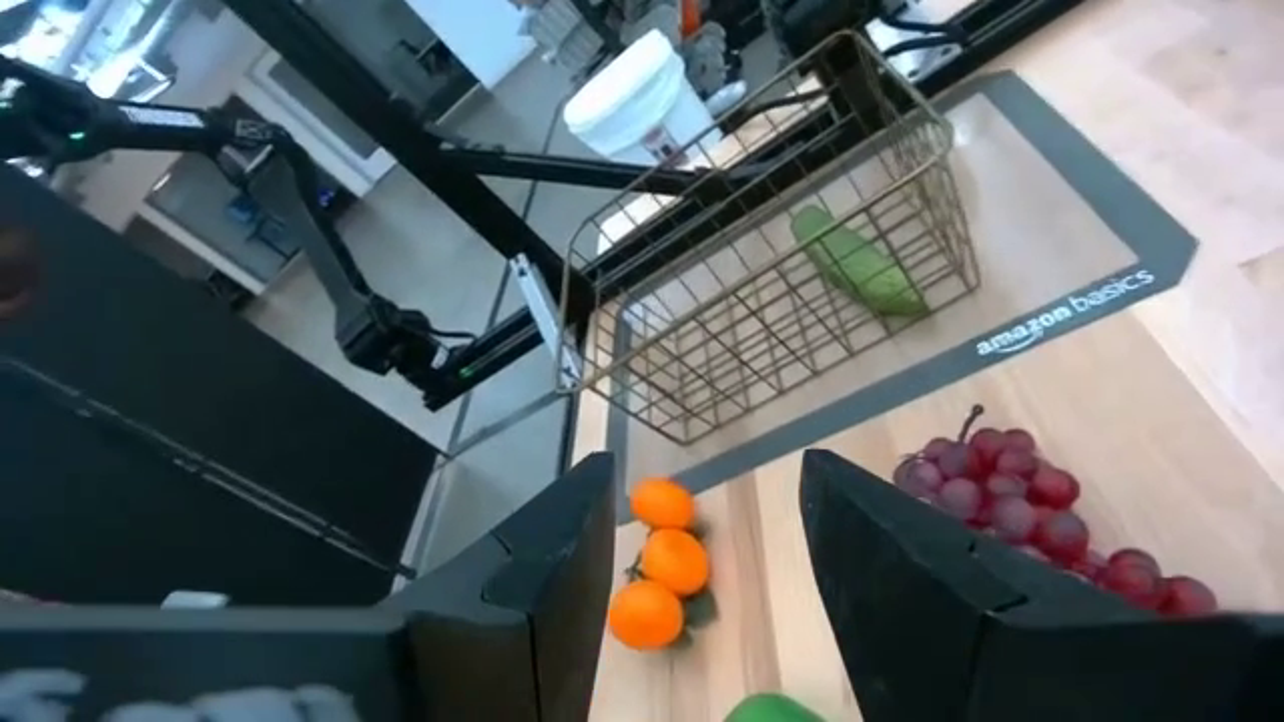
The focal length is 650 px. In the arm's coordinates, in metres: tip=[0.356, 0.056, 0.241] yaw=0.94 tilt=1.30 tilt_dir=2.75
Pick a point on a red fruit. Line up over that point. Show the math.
Red fruit: at (1054, 488)
Spot straight below the gripper: below the image
Error right in the image: about 0.040 m
Error up in the image: about 0.107 m
Image right, in the arm's axes = (cos(yaw), sin(yaw)) = (cos(0.94), sin(0.94)) = (0.590, 0.808)
Image up, in the arm's axes = (-sin(yaw), cos(yaw)) = (-0.808, 0.590)
Move = error right * image right + error up * image up = 0.040 * (0.590, 0.808) + 0.107 * (-0.808, 0.590) = (-0.063, 0.095) m
Target = tip + move = (0.356, 0.056) + (-0.063, 0.095) = (0.293, 0.151) m
Length of the move = sqrt((-0.063)^2 + 0.095^2) = 0.114 m
Lined up before the move (within 0.02 m)? 0.114 >= 0.02, so no
